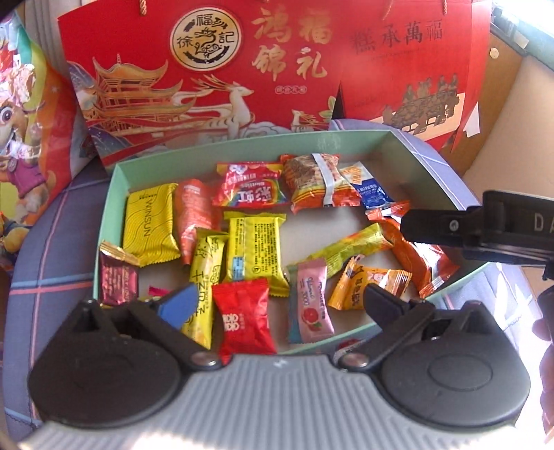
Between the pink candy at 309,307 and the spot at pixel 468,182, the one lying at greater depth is the spot at pixel 468,182.
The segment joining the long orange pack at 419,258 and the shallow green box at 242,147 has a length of 23.9 cm.
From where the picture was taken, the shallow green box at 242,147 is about 29.9 cm away.
